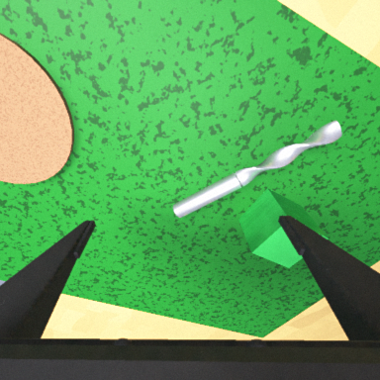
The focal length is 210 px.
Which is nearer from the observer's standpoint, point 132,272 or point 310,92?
point 310,92

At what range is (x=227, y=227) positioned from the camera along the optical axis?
19.1 centimetres

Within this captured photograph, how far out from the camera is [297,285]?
0.248m

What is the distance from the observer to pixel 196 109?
13.3 cm

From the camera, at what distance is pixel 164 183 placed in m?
0.161

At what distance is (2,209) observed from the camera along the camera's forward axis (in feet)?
0.536

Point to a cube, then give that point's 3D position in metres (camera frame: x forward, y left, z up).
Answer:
(269, 230), at (0.150, -0.055, -0.028)

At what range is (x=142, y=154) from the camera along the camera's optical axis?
0.480 ft

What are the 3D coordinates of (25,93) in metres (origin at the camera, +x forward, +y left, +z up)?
(0.115, 0.099, 0.058)

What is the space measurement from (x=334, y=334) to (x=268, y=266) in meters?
0.210

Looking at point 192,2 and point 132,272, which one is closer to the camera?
point 192,2

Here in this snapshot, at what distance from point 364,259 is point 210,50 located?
0.246m

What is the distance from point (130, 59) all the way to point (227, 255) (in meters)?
0.184

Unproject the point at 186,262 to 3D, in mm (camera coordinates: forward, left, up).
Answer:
(215, 5, -75)

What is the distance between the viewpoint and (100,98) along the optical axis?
0.408 ft

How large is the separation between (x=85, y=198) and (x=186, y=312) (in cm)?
20.2

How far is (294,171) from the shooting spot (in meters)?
0.164
